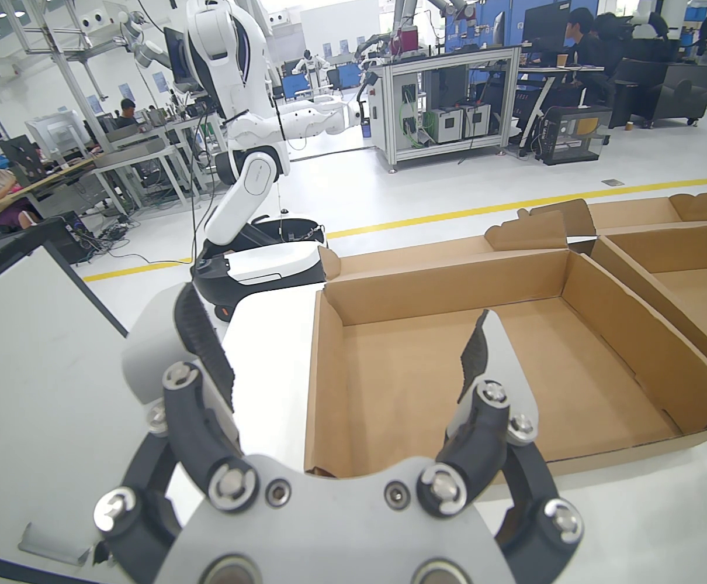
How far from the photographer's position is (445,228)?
1896mm

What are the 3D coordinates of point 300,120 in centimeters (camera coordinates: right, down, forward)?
(-18.2, -58.5, 94.0)

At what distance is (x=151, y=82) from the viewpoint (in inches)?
150.12

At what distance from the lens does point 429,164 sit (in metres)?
2.82

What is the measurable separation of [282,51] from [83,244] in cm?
418.7

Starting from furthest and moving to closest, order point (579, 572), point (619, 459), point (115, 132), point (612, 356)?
point (115, 132) → point (612, 356) → point (619, 459) → point (579, 572)

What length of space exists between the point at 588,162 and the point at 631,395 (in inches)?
120.21

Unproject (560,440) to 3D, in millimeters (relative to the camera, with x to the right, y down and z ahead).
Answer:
(180, 129, 240)

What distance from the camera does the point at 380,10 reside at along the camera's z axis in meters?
3.97

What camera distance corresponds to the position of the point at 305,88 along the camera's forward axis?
466.1 cm

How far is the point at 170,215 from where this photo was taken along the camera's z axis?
2.85 m

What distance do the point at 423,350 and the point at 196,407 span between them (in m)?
0.30

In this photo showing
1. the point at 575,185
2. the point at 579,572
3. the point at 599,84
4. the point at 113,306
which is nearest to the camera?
the point at 579,572

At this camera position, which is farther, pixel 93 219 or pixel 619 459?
pixel 93 219

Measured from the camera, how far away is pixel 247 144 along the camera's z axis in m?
1.00

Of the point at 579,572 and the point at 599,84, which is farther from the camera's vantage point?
the point at 599,84

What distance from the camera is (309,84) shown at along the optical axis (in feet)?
15.07

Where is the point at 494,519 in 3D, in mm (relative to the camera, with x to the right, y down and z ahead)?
(109, 176, 208)

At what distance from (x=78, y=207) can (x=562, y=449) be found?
4250 mm

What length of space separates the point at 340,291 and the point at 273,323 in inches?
5.12

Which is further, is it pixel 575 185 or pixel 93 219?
pixel 93 219

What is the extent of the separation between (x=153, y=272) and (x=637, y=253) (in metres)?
2.55

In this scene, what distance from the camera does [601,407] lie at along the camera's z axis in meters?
0.26
